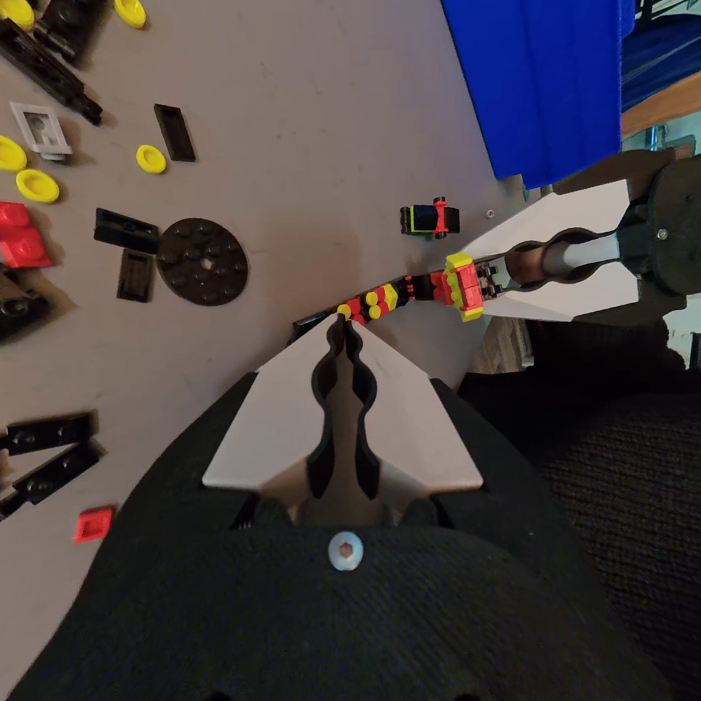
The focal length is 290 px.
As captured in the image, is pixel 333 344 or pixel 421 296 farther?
pixel 421 296

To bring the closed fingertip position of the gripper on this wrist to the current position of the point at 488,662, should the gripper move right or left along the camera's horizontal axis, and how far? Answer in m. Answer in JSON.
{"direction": "right", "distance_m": 0.018}

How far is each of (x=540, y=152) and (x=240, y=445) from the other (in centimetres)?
36.4

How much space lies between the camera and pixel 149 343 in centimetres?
10.1

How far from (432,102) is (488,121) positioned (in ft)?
0.303

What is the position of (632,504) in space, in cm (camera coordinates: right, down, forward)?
(17.1, 9.3, 17.8)

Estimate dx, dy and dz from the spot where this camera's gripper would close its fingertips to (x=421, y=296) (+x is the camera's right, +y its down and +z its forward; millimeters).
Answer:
(42, -18, 23)

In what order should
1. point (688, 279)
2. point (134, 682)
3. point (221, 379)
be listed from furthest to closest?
point (688, 279) > point (221, 379) > point (134, 682)

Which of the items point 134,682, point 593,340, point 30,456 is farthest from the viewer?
point 593,340

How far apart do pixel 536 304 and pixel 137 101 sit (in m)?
0.189

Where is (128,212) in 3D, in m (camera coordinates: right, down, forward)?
(-0.072, -0.045, 0.096)

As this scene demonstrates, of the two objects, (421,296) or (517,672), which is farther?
(421,296)

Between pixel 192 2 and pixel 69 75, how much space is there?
6.0 centimetres

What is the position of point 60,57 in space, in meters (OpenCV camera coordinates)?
(-0.081, -0.082, 0.083)

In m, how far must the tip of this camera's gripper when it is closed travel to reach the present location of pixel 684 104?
2.792

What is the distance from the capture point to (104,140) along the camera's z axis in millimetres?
91

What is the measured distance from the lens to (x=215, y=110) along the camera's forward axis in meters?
0.113

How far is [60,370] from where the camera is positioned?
86mm

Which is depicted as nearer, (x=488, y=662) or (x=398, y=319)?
(x=488, y=662)

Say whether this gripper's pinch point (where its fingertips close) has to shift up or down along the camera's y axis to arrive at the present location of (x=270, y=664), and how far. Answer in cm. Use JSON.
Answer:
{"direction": "down", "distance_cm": 5.6}

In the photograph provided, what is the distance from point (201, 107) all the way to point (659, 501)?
1.005 ft

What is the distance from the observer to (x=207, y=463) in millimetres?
69

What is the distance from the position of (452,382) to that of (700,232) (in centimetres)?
17.3

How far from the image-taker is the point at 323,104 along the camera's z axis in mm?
151

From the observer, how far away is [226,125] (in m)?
0.116

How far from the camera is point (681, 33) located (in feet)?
3.471

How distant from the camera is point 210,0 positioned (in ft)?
0.363
